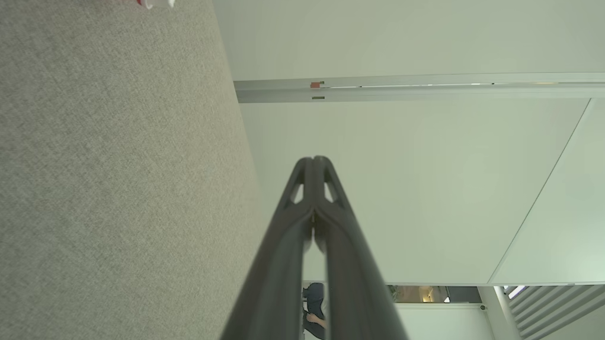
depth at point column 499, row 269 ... 1256 mm
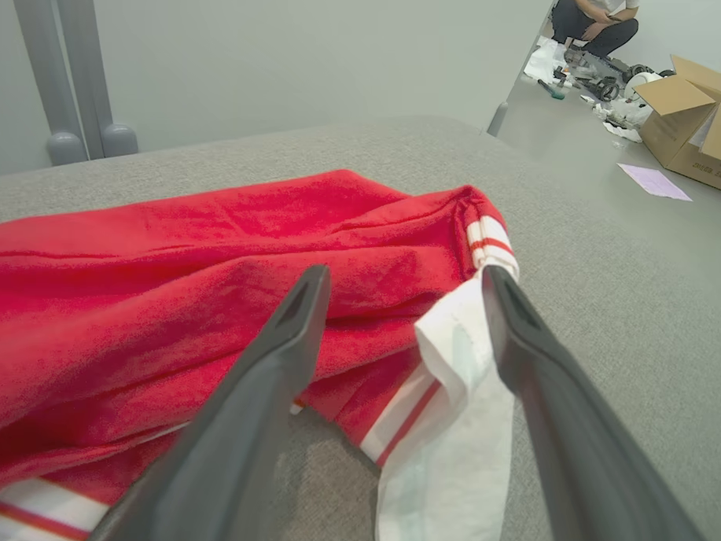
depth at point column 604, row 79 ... 2683 mm
